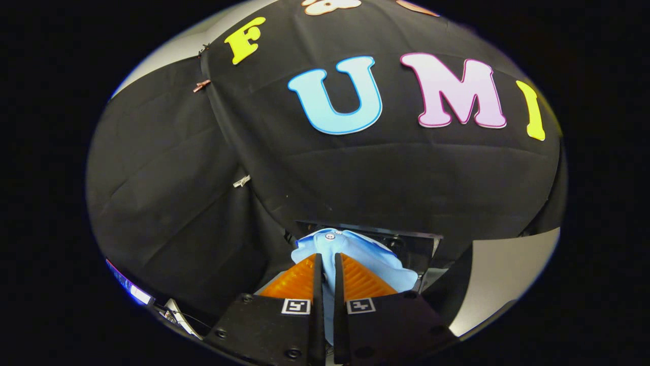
Distance of the black booth cloth at (203, 203) from the lens in cm? 66.8 centimetres, roughly.
Camera distance of the spot at (402, 132) in cm? Somewhere near 50.6 centimetres.
Is it more than 58 centimetres from the camera to the spot at (237, 179)? (yes/no) yes
